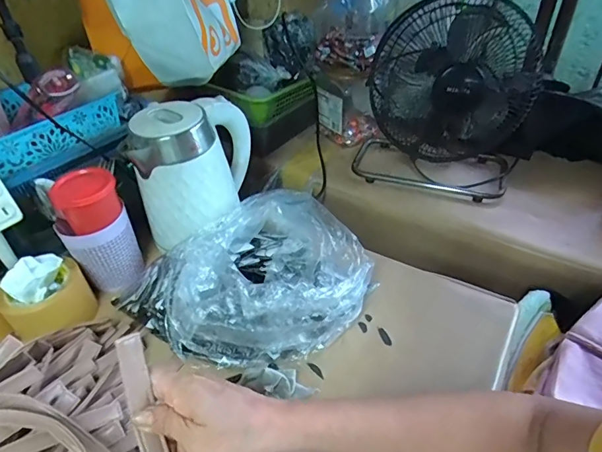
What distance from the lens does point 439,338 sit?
0.569m

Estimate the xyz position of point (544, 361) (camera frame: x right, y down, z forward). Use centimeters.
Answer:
(32.0, 17.7, 56.0)

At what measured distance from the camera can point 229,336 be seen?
520 millimetres

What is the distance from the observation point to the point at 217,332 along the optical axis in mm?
522

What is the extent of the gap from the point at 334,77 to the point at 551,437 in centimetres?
74.1

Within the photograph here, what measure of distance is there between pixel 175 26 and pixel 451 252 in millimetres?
594

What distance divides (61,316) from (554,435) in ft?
1.862

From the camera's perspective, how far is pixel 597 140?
84.7 cm

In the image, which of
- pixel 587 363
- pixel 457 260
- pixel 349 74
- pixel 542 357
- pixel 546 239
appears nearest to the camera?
pixel 587 363

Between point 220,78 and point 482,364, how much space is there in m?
0.735

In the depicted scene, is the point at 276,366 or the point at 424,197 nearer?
the point at 276,366

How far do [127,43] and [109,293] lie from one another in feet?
1.222

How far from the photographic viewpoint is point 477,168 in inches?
35.18

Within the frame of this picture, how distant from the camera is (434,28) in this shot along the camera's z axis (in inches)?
28.20

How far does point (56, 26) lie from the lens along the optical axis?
70.1cm

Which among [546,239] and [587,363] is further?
[546,239]

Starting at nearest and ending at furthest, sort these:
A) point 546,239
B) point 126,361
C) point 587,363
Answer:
point 126,361, point 587,363, point 546,239

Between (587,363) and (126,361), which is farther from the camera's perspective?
(587,363)

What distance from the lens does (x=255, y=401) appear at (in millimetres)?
329

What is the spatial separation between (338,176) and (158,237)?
39.0 cm

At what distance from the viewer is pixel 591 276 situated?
66.1 centimetres

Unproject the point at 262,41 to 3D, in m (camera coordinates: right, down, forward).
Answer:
(-0.085, -0.407, 0.941)

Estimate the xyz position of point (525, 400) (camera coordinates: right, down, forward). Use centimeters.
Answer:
(18.8, 14.5, 35.7)
